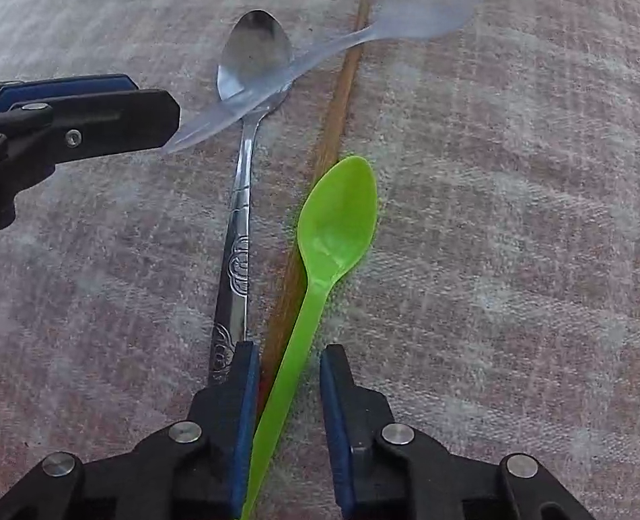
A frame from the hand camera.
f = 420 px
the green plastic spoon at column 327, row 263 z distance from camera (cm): 13.2
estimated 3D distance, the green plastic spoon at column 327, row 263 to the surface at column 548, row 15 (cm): 16.3
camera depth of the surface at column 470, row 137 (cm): 14.2
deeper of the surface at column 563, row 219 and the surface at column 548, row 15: surface at column 548, row 15
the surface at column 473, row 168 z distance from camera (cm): 13.9
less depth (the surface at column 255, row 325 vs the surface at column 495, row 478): surface at column 495, row 478
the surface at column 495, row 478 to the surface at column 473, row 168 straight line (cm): 10.4
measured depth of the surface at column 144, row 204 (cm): 15.7
